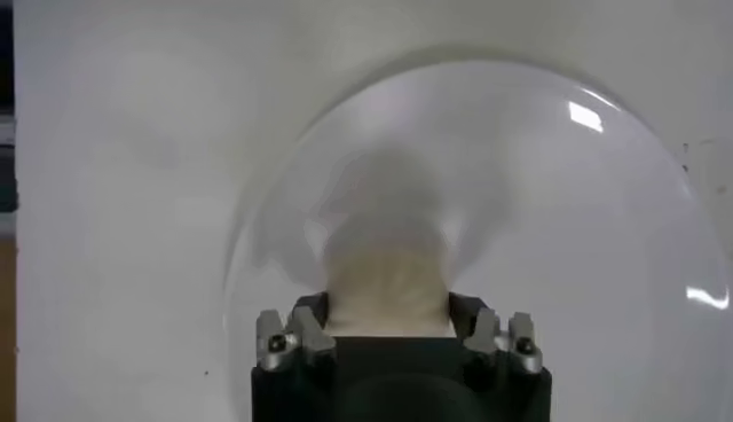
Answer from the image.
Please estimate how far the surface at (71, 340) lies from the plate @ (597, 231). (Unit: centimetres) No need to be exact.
My estimate is 34 centimetres.

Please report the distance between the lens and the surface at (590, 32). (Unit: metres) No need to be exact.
That's 0.26 metres.

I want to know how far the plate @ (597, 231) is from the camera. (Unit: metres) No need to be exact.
Its depth is about 0.24 metres.

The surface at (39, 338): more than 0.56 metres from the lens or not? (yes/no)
No.

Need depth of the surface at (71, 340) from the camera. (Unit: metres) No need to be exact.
Close to 0.23 metres.

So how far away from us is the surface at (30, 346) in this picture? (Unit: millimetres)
Somewhere near 232 millimetres.

